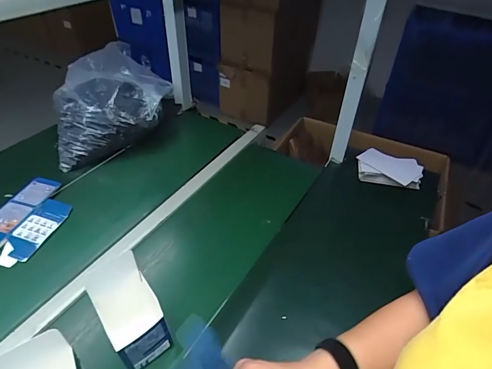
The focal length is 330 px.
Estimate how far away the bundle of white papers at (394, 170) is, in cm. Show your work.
Edge pixels: (356, 158), (422, 175)
Real size: about 19.8 cm
Apparent size = sqrt((422 - 356)^2 + (175 - 158)^2) = 68 px
Depth = focal length * real size / apparent size = 330 * 19.8 / 68 = 96.1 cm
